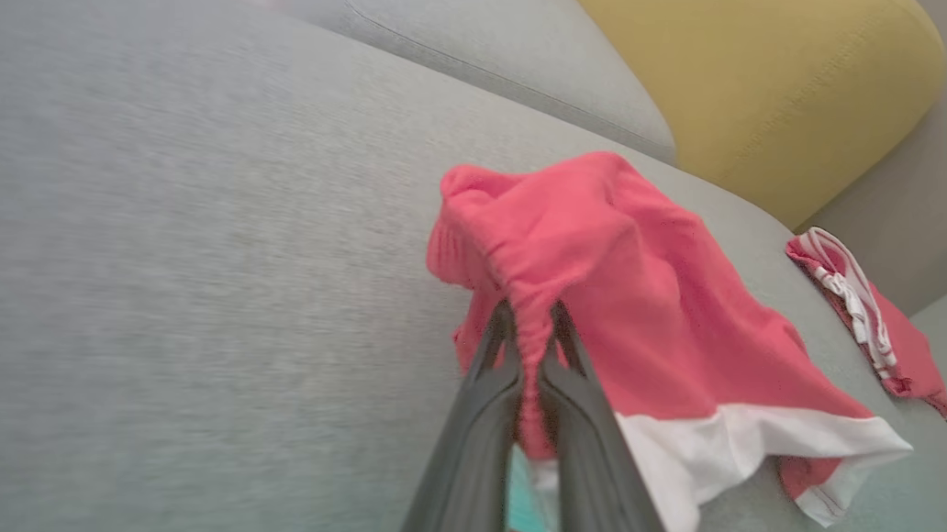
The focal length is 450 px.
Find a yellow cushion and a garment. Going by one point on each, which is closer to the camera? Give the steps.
Yellow cushion: pixel (778, 46), depth ~ 66.1 cm
Garment: pixel (896, 349), depth ~ 39.5 cm
Comparison: 39.5 < 66.1
Answer: garment
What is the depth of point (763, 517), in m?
0.206
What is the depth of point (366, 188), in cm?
20.0
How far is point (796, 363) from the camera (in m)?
0.181
